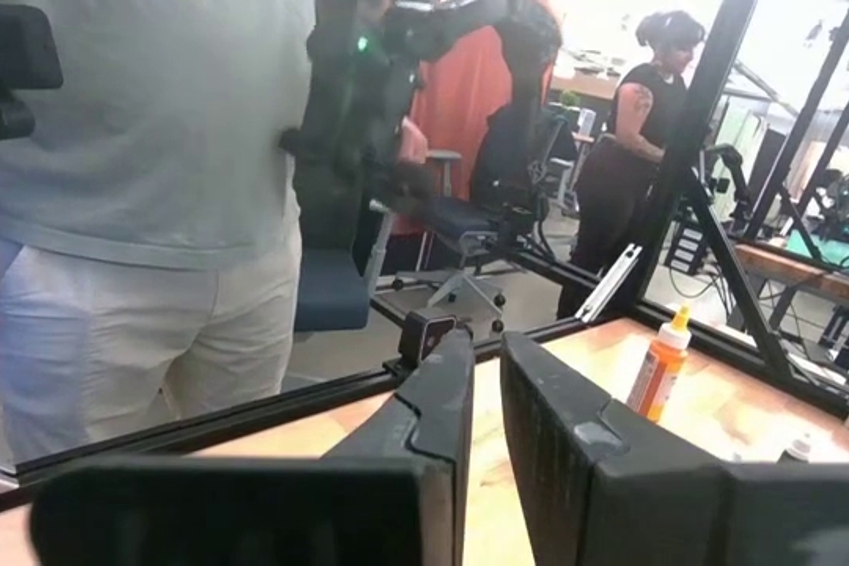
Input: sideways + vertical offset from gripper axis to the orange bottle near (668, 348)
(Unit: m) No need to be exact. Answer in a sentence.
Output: Aligning the claw with the orange bottle near (668, 348) in gripper coordinates takes 0.19 m right and 0.15 m down.
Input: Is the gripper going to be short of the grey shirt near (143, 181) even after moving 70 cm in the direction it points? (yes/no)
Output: no
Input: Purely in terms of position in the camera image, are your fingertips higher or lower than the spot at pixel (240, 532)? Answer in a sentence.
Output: The fingertips are higher in the camera image.
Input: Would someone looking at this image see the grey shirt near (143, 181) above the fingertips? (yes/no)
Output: Yes.
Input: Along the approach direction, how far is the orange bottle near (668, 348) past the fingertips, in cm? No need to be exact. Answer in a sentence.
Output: Measured along the approach axis, the fingertips are short of the orange bottle near (668, 348) by 30 cm.
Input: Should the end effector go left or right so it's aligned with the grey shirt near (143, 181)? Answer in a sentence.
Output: To reach the grey shirt near (143, 181), the hand has to go left.
